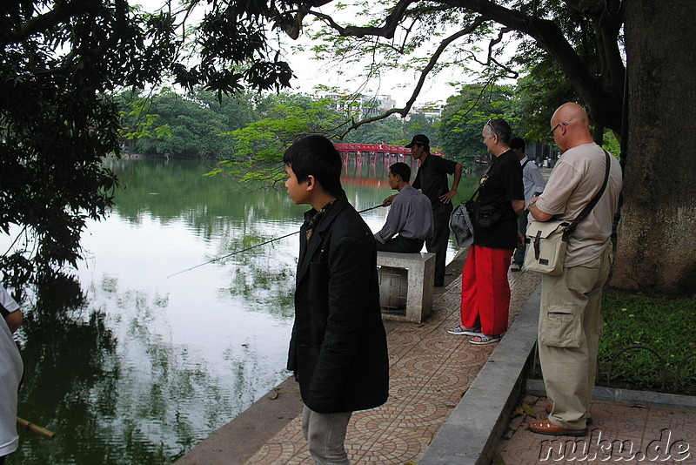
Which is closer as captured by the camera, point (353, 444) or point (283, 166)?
point (353, 444)

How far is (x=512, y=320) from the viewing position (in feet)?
20.9

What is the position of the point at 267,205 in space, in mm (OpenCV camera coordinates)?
(-2649, -902, 22625)

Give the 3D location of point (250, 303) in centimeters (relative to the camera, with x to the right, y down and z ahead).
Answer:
(-136, 98, 953)

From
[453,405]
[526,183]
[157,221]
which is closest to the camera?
[453,405]

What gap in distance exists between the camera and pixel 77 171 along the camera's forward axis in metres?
8.76

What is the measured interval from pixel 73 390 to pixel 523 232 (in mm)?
5617

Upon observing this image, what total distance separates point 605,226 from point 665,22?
398cm

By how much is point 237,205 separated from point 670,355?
18.2 metres

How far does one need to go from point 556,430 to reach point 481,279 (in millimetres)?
1983

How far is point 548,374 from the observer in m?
3.56

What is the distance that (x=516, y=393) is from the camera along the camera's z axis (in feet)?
13.6

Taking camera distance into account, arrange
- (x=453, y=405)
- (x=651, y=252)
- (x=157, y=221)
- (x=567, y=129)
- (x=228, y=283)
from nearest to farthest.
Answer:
(x=567, y=129), (x=453, y=405), (x=651, y=252), (x=228, y=283), (x=157, y=221)

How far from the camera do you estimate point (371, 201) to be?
2500 centimetres

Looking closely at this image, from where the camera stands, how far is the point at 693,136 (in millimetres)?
6316

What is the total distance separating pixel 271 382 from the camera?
6.40 m

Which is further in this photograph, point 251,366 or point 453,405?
point 251,366

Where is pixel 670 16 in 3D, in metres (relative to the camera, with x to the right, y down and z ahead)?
(3.04, -2.04, 6.49)

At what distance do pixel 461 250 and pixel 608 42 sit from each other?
3.73m

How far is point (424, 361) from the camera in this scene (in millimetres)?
5195

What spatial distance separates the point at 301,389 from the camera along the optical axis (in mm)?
2531

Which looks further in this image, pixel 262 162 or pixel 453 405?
pixel 262 162

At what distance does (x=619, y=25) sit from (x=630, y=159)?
11.5 ft
